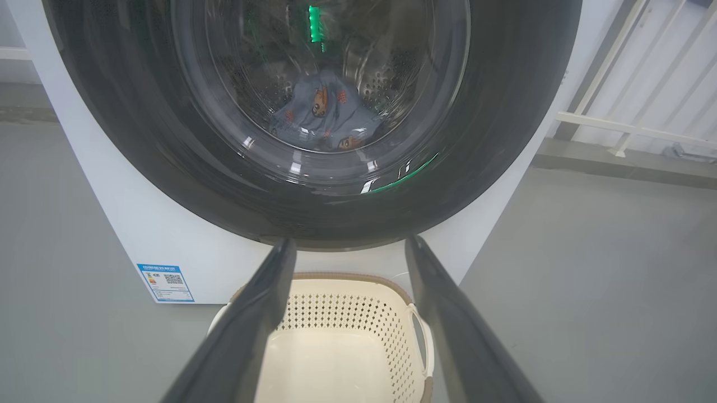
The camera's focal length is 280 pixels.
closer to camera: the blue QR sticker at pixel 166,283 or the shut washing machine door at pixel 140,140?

Checking the blue QR sticker at pixel 166,283 against the shut washing machine door at pixel 140,140, the one with less depth is the shut washing machine door.

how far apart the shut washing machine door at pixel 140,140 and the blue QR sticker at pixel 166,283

In the real scene, the shut washing machine door at pixel 140,140 and the blue QR sticker at pixel 166,283 are separated by 0.288 meters, point to point.

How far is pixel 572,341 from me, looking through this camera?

Measured from the camera, pixel 572,341 is 0.542 meters away.

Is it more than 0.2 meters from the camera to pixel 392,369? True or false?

True

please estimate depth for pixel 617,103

Pixel 617,103 appears at a camera distance of 1.208 meters.

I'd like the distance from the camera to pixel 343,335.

Pixel 343,335 lies at roughly 0.507 meters from the camera.

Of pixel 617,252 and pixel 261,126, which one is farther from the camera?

Between pixel 261,126 and pixel 617,252, the greater distance from the camera belongs to pixel 617,252.

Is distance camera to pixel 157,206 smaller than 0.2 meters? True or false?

False

